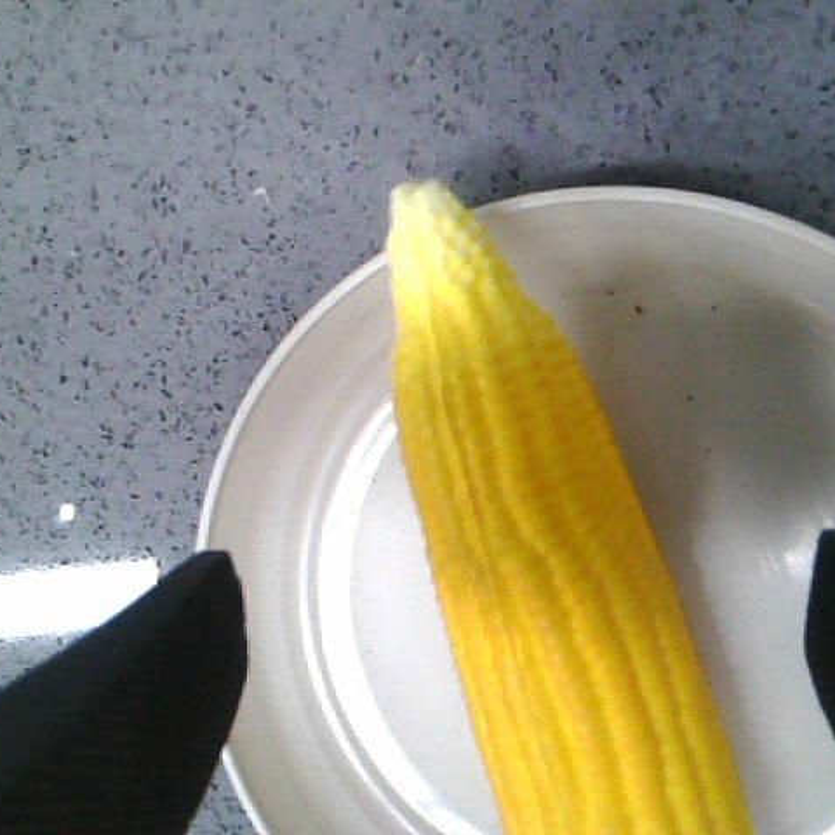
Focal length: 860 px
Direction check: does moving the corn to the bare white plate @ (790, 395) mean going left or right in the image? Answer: right
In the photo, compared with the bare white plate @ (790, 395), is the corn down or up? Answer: down
